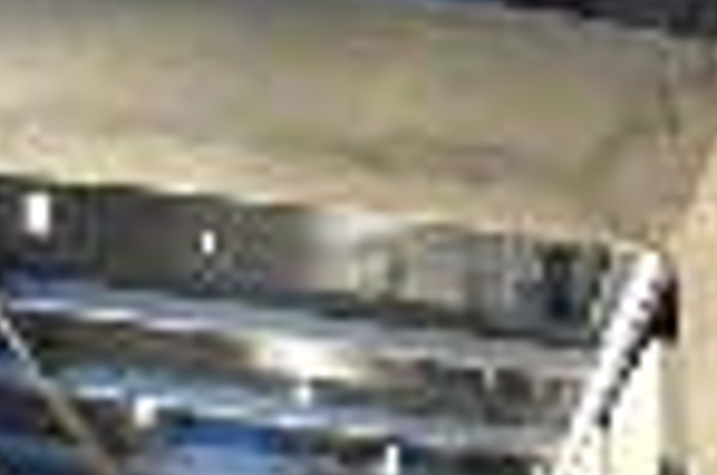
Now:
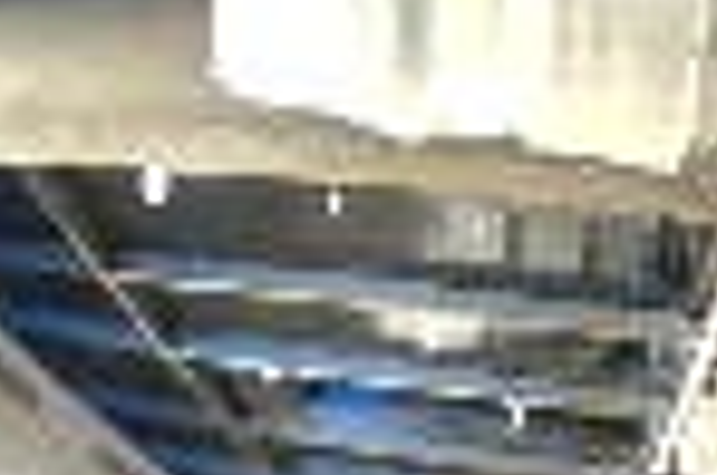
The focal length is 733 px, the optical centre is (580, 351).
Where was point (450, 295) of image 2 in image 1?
[339, 327]
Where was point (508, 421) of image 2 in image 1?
[386, 465]
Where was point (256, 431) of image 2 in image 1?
[131, 470]
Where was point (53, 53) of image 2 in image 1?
out of view
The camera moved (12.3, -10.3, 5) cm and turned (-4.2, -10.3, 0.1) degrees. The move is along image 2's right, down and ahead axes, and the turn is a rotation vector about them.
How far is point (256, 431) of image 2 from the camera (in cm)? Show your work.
Same point in image 1: (131, 470)
Lens distortion: too large to triangulate
Depth by eye: about 529.1 cm
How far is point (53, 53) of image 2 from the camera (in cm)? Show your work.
Same point in image 1: out of view, so can't triangulate
Depth by eye: about 159.5 cm
